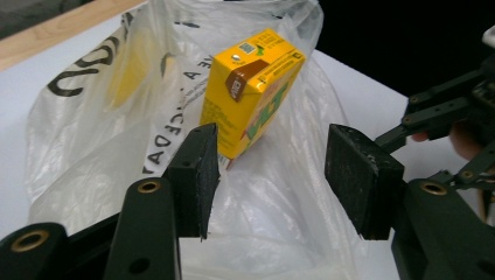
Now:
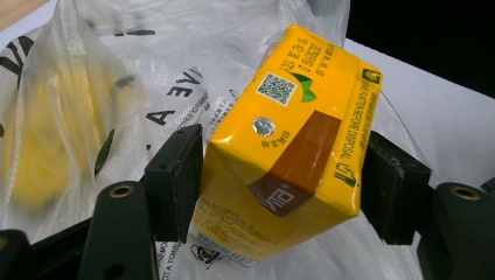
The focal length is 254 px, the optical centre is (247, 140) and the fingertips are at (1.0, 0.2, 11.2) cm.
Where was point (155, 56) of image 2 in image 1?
[194, 42]
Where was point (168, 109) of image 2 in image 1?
[197, 72]
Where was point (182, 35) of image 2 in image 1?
[214, 33]
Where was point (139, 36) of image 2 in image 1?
[188, 27]
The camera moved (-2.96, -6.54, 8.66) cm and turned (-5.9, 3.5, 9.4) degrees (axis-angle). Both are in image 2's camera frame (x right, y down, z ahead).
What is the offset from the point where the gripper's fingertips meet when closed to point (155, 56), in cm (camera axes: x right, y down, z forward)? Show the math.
In image 1: (194, 42)
Lens distortion: small
With the camera's turn undone = (194, 42) rotated by (5.9, -3.5, -9.4) degrees = (156, 21)
Disparity in y = 21 - 56 = -35 px
Pixels from centre = 21 - 140 = -119 px
Depth = (focal length * move down - pixels from centre * move ahead) / disparity = (254 * (-6.54) - (-119) * 8.66) / (-35) = (-1661.16 - (-1030.54)) / (-35) = -630.62 / (-35) = 18.0 cm
Right of the camera = (x - centre x) * depth / focal length = (155 - 247) * 18.0 / 254 = -6.5 cm
Down from the camera = (y - centre y) * depth / focal length = (56 - 140) * 18.0 / 254 = -6.0 cm
Offset = (right, down, depth) - fingertips = (-6.5, -6.0, 18.0) - (1.0, 0.2, 11.2) = (-7.5, -6.2, 6.8) cm
Would closing now pinch that exact spot? no
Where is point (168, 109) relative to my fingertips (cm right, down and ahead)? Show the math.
In image 1: (197, 72)
Lens distortion: small
With the camera's turn undone = (197, 72) rotated by (5.9, -3.5, -9.4) degrees = (166, 53)
Disparity in y = 53 - 109 = -56 px
Pixels from centre = 53 - 140 = -87 px
Depth = (focal length * move down - pixels from centre * move ahead) / disparity = (254 * (-6.54) - (-87) * 8.66) / (-56) = (-1661.16 - (-753.42)) / (-56) = -907.74 / (-56) = 16.2 cm
Right of the camera = (x - centre x) * depth / focal length = (168 - 247) * 16.2 / 254 = -5.0 cm
Down from the camera = (y - centre y) * depth / focal length = (109 - 140) * 16.2 / 254 = -2.0 cm
Offset = (right, down, depth) - fingertips = (-5.0, -2.0, 16.2) - (1.0, 0.2, 11.2) = (-6.0, -2.2, 5.0) cm
Would closing now pinch that exact spot? no
